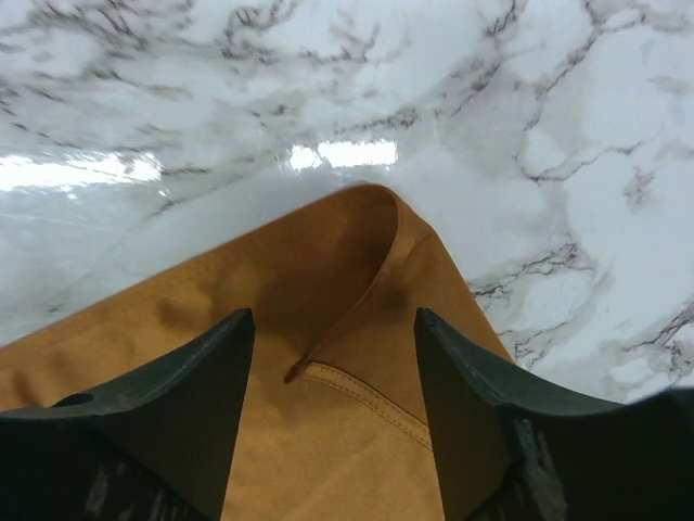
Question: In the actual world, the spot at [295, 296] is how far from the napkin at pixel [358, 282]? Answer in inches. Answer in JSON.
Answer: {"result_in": 1.0}

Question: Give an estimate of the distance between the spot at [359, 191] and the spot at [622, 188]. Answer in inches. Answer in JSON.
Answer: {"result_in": 4.7}

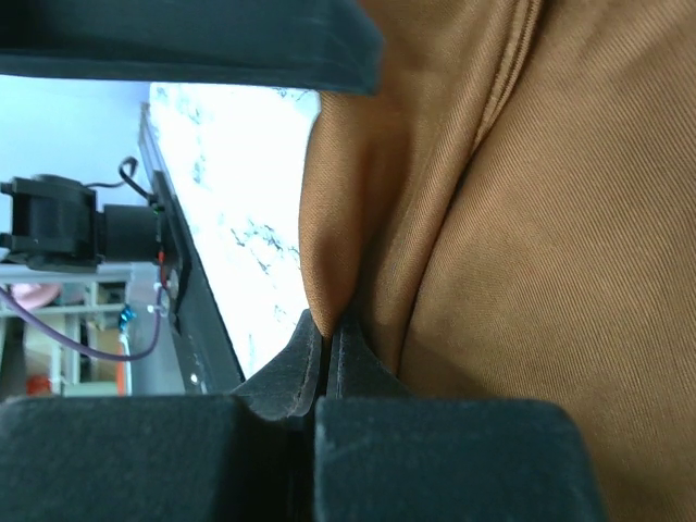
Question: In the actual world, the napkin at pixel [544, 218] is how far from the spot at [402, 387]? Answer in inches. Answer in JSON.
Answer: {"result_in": 2.0}

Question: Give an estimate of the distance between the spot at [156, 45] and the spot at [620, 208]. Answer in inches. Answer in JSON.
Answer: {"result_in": 3.9}

